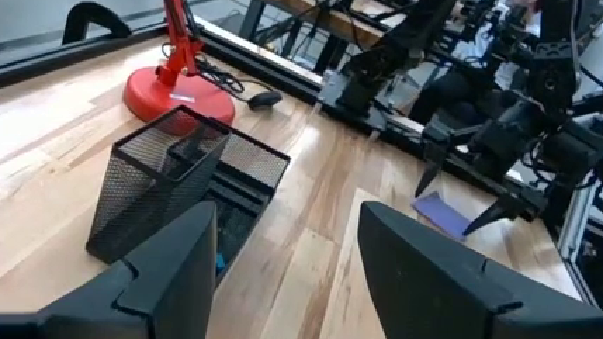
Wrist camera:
- Compare the depth of the surface at 179,231 and the surface at 502,179. Which is farther?
A. the surface at 502,179
B. the surface at 179,231
- A
- distance from camera to the surface at 122,144?
A. 85.1 centimeters
B. 18.6 centimeters
C. 51.2 centimeters
D. 30.8 centimeters
- D
- Between the surface at 97,245 and the surface at 406,138, which is further from where the shot was taken?
A. the surface at 406,138
B. the surface at 97,245
- A
- Tell me the distance between the surface at 179,231 and the surface at 406,138.
A. 73.5 centimeters
B. 39.6 centimeters
- A
- How far is the surface at 502,179 located from the surface at 97,245?
A. 94.4 centimeters
B. 53.6 centimeters
- B
- Camera-wise, the surface at 428,201 or the surface at 361,107, which is closer?
A. the surface at 361,107
B. the surface at 428,201
- B
- how far the surface at 122,144 from the surface at 428,201
A. 47.8 centimeters
B. 21.8 centimeters
- A
